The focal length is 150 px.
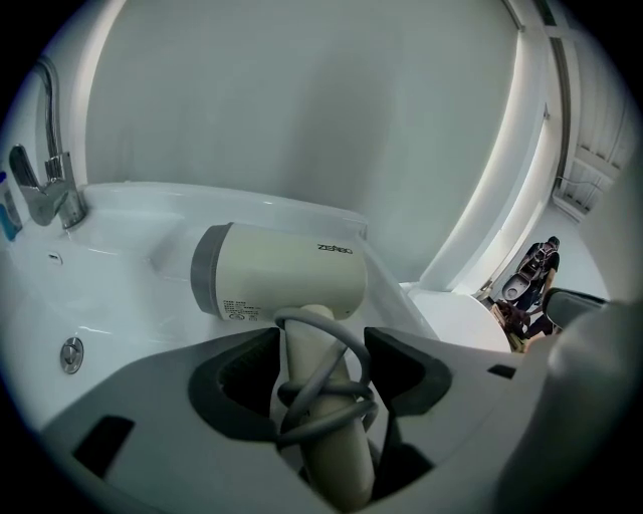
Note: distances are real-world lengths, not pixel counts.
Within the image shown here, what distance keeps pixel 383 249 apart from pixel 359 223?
37.3 cm

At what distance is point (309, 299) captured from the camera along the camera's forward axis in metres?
0.086

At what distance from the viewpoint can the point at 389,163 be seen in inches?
14.04

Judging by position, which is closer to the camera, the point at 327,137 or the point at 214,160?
the point at 214,160

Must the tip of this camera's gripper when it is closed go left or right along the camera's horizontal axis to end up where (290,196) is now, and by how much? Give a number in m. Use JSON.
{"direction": "left", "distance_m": 0.084}

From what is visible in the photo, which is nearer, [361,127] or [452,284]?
[361,127]

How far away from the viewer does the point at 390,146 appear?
32.4 cm

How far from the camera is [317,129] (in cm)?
26.5

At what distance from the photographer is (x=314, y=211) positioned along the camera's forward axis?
22.2cm

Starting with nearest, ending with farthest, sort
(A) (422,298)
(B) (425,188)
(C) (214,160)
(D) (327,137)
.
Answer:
(C) (214,160), (D) (327,137), (B) (425,188), (A) (422,298)

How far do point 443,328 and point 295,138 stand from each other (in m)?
0.853

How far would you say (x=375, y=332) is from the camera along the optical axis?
0.256ft

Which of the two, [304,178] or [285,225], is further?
[304,178]

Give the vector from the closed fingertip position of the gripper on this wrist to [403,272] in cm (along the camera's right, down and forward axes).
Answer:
(42.9, 4.0, 65.3)

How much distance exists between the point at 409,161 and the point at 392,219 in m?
0.197

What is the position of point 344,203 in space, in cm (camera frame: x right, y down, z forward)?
(5.8, -14.3, 40.0)

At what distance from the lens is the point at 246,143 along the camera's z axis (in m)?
0.243

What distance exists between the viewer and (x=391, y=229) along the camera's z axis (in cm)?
52.1

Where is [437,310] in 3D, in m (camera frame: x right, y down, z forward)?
(0.526, 0.254, 0.575)

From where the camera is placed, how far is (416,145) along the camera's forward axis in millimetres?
335

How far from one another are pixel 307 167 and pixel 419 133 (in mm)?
337

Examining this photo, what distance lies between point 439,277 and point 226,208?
1044 millimetres

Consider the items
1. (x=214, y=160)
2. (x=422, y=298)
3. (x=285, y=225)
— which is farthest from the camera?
(x=422, y=298)

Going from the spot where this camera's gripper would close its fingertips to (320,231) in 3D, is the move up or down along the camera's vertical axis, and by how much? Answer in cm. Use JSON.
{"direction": "up", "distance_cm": 9.1}

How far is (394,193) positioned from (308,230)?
0.348 meters

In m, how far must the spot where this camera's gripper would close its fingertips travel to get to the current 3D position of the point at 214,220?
0.192

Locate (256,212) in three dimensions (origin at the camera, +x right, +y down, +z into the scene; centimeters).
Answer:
(-8.9, -5.8, 19.2)
